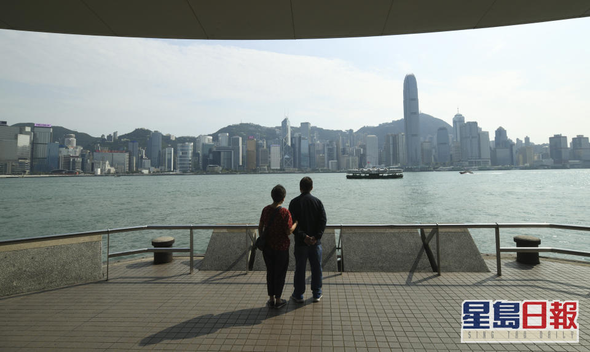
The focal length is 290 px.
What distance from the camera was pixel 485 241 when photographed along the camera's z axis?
1884cm

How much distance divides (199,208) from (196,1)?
37522mm

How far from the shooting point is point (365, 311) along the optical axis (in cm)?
413

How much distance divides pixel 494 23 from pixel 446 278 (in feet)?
14.1

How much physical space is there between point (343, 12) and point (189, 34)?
6.81ft

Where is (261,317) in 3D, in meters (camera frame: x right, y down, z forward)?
(-0.46, 1.97, 3.95)

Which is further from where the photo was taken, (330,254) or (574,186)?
(574,186)

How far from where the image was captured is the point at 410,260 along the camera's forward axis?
589 centimetres

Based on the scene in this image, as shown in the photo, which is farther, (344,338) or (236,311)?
(236,311)

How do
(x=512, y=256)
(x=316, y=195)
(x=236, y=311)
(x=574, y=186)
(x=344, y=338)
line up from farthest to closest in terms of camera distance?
1. (x=574, y=186)
2. (x=316, y=195)
3. (x=512, y=256)
4. (x=236, y=311)
5. (x=344, y=338)

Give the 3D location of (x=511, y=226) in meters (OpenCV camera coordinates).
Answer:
(4.10, 0.96, 5.41)

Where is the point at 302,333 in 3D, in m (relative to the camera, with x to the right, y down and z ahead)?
(0.09, 1.97, 3.57)

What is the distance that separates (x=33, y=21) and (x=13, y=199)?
70588 mm

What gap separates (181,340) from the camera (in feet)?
11.3

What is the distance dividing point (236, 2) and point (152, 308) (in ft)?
14.3

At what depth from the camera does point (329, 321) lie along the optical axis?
3.85 meters

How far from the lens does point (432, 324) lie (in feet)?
12.3

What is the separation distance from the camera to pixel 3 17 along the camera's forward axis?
3.27 m

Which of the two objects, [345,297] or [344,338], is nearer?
[344,338]

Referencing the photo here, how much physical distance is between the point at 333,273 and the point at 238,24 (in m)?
4.71

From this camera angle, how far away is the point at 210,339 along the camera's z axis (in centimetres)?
344

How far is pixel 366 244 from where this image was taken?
20.0 ft

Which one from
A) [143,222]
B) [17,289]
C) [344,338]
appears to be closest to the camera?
[344,338]
